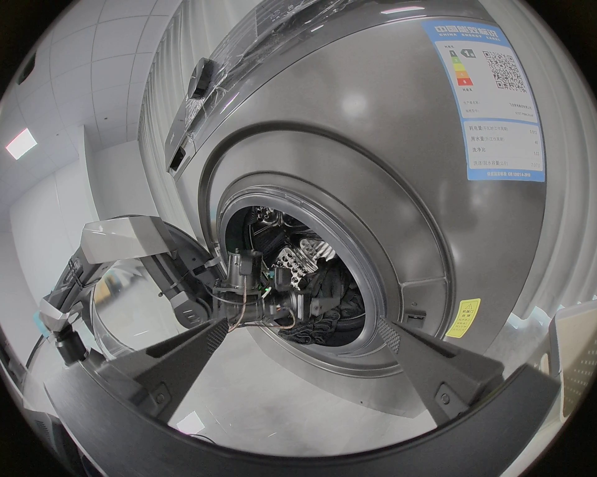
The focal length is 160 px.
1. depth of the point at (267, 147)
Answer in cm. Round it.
15 cm
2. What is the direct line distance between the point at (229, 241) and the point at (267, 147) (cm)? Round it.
22 cm
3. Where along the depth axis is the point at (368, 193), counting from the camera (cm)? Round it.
12 cm
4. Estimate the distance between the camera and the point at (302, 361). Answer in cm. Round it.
36 cm
